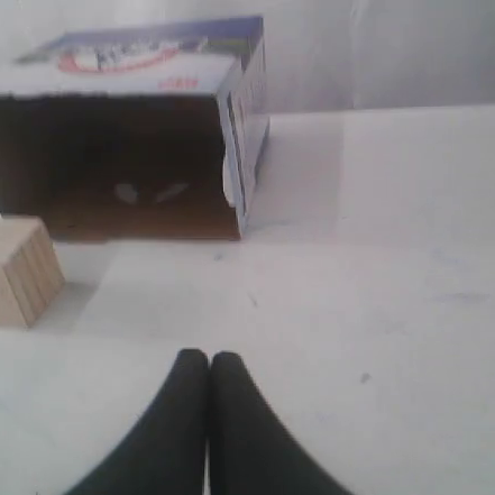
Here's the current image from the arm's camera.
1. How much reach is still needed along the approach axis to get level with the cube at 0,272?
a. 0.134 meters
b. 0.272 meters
b.
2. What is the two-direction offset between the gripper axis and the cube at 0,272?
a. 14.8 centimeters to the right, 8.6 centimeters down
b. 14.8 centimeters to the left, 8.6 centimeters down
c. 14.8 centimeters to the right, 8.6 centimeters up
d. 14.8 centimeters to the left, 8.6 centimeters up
b.
